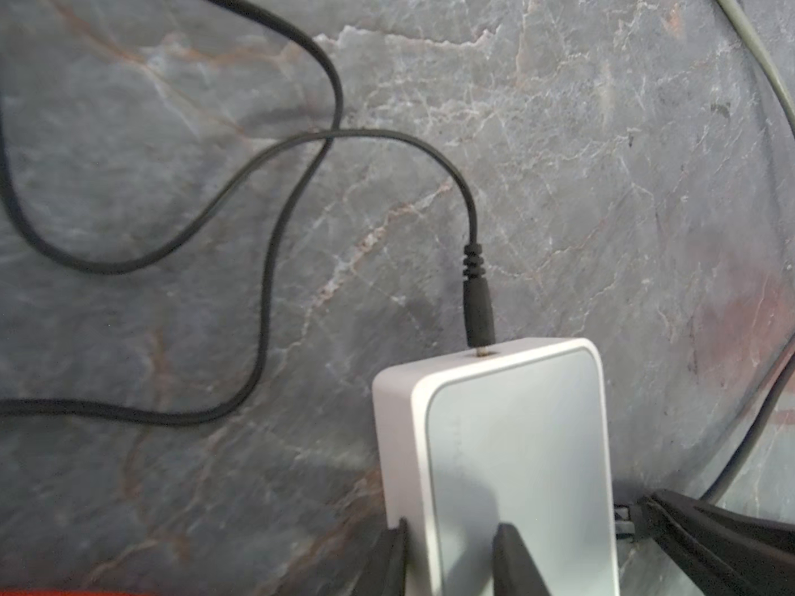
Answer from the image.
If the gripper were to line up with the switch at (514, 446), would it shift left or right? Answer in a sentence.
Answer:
With the gripper as reference, the switch at (514, 446) sits to the right.
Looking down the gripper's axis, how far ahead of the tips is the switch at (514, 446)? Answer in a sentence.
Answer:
Only counting the approach direction, the switch at (514, 446) is forward of the fingertip plane by 1.4 cm.
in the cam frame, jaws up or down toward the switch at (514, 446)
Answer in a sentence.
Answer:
To point right at the switch at (514, 446), the image-frame shift for the gripper is up.
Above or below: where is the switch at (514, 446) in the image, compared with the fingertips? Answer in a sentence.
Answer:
The switch at (514, 446) appears above the fingertips in the image.
